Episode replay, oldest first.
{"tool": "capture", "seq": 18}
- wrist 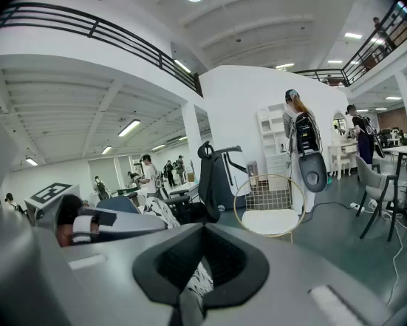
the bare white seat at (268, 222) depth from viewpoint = 64 centimeters.
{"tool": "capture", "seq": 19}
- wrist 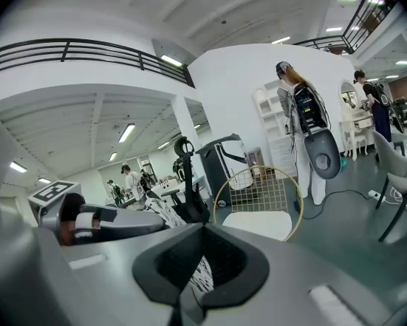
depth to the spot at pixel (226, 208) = 160 centimeters.
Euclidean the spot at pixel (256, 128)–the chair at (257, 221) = 217 centimeters.
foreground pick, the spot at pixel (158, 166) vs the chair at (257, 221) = The chair at (257, 221).
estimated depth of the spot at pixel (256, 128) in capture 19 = 224 centimeters.
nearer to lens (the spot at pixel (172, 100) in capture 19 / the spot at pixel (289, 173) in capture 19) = The spot at pixel (289, 173) in capture 19.
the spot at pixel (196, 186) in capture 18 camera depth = 215 centimeters.
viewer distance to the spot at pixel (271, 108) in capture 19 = 186 centimeters.
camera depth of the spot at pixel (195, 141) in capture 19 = 224 centimeters.
